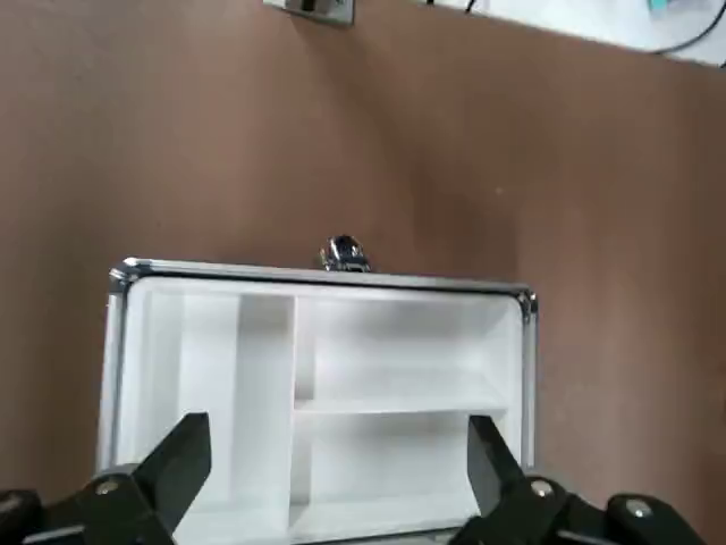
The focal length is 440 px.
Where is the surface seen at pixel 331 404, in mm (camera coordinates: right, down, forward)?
(-21, 78, 274)

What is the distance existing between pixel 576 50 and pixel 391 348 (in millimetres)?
389

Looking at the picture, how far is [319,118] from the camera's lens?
37.5 cm

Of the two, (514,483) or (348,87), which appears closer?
(514,483)

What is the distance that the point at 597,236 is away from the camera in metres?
0.449

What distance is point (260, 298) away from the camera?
26.5 cm

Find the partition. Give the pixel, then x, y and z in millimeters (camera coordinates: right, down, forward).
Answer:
(397, 351), at (22, 48, 294)

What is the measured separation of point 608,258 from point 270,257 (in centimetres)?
34.1

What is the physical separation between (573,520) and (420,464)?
0.705 ft

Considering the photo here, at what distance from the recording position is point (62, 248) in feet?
1.033

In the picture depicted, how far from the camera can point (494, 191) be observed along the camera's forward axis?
0.418 meters

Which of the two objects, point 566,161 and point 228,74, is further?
point 566,161

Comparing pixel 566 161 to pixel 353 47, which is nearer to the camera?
pixel 353 47

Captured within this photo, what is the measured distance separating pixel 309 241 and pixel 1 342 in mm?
227

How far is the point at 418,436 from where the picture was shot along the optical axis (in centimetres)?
29.4

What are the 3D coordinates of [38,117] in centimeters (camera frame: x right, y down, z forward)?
(-23.7, -11.7, 31.6)

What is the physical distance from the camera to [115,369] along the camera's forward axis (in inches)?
8.60

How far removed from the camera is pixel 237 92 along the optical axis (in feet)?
1.174
